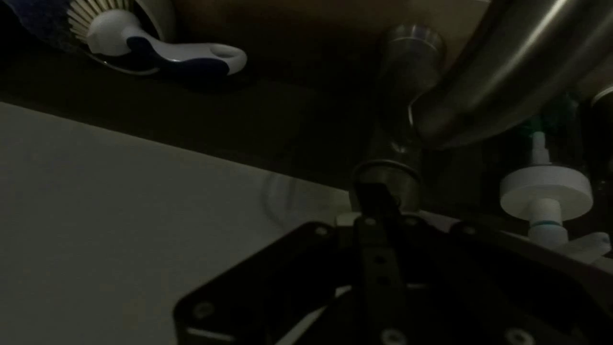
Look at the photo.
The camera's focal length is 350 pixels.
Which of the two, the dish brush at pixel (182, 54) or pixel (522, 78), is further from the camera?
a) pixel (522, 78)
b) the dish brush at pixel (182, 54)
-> b) the dish brush at pixel (182, 54)
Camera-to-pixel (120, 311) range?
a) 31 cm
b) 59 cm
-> a) 31 cm
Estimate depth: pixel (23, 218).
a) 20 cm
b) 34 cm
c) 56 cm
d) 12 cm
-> b) 34 cm
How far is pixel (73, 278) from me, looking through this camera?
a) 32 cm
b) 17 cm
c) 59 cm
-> a) 32 cm
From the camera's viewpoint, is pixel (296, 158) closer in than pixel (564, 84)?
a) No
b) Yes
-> a) No
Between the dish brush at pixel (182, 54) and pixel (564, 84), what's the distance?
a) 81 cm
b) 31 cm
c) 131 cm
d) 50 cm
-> b) 31 cm
